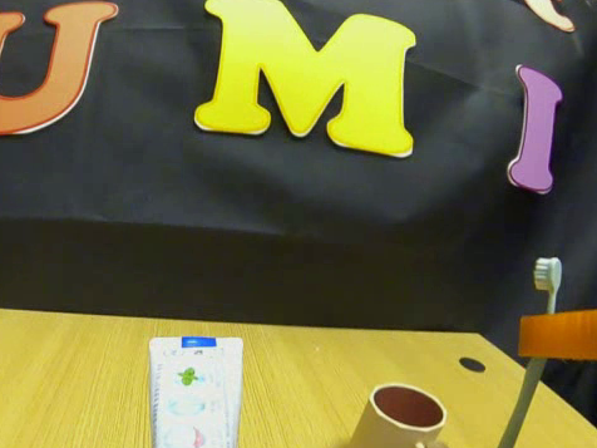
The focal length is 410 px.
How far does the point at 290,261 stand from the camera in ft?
1.972

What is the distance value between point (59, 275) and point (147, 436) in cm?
33.8

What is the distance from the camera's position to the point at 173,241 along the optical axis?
0.549m

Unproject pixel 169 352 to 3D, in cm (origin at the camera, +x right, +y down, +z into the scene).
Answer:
(-5.4, 6.1, 15.4)

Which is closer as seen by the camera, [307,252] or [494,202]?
[307,252]

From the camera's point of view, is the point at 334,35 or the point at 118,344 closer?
the point at 118,344

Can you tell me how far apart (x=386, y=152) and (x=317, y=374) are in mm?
406

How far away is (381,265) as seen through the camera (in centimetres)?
64.6

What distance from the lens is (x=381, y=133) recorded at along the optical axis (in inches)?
25.08

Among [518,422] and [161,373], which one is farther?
[518,422]

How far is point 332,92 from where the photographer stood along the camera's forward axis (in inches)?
24.31

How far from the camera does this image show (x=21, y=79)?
0.489 m

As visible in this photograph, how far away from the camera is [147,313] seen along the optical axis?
549 mm

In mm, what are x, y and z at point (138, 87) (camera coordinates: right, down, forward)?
(-225, -253, 550)

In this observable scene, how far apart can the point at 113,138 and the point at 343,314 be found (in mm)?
476

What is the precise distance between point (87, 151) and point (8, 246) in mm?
203

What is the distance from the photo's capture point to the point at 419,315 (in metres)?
0.684

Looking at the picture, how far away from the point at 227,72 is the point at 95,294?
44.0 cm

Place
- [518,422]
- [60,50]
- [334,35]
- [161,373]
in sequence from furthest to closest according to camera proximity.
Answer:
[334,35], [60,50], [518,422], [161,373]

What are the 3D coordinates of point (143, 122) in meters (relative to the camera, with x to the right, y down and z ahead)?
(-0.218, -0.184, 0.551)

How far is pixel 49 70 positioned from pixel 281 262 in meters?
0.509

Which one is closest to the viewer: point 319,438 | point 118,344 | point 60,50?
point 319,438

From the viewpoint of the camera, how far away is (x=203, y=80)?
22.61 inches
